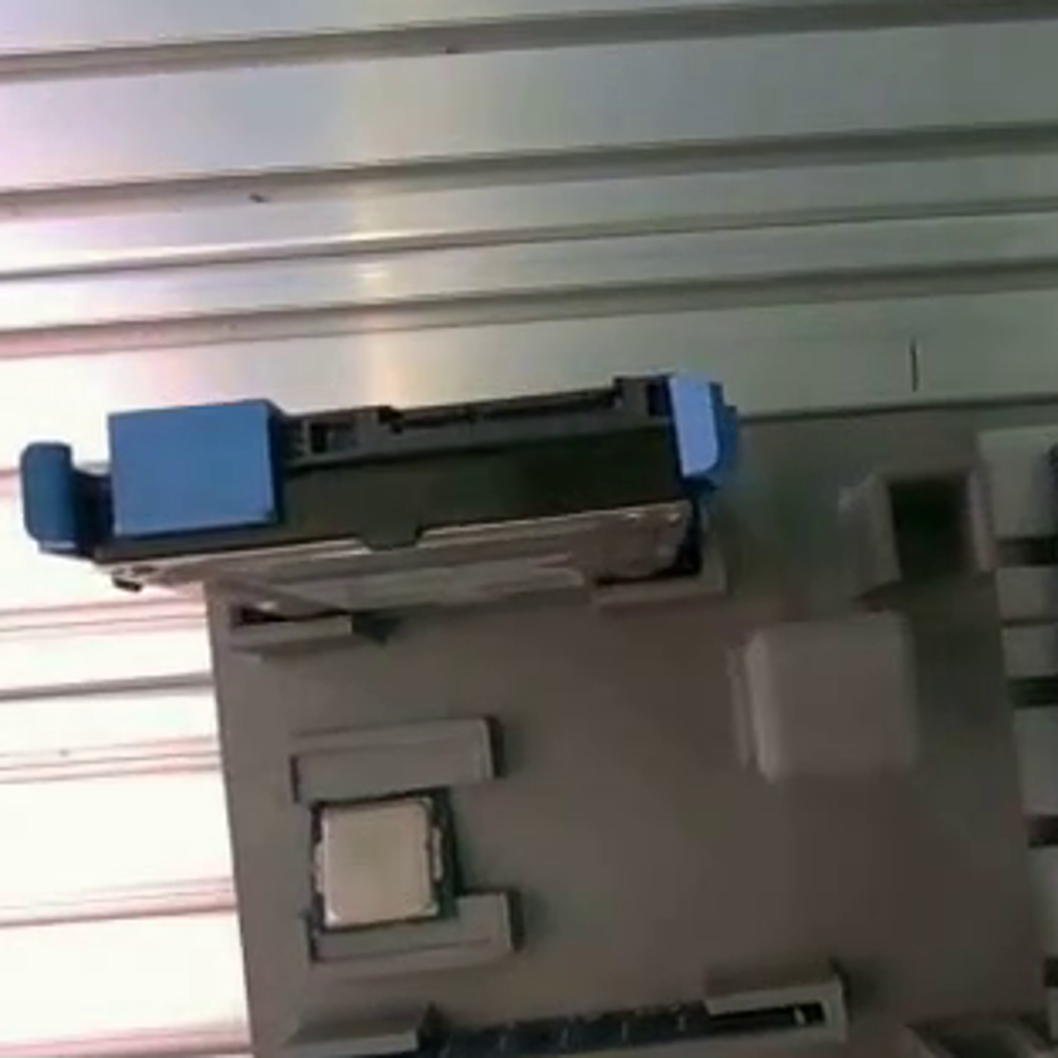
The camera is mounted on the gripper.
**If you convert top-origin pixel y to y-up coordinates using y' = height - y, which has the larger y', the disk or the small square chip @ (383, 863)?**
The disk

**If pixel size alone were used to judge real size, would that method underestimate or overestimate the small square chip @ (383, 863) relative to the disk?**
Underestimate

